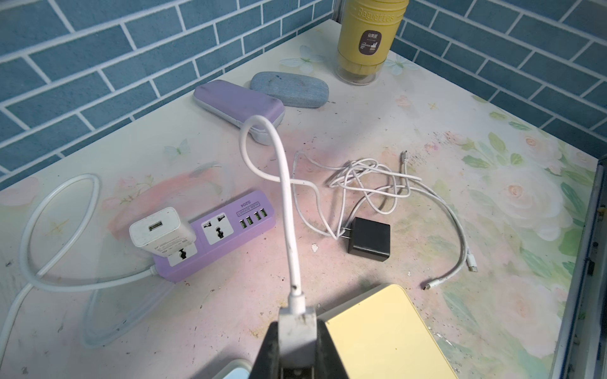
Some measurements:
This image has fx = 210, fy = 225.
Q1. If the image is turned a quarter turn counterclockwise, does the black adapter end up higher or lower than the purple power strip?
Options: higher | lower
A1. higher

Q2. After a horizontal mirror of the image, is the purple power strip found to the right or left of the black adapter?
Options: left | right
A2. right

